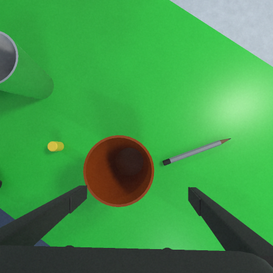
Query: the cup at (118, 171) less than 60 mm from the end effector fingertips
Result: no
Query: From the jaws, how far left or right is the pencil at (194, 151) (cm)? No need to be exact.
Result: Estimate: 10 cm to the right.
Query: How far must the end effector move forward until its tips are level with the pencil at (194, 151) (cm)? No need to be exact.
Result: Approx. 13 cm.
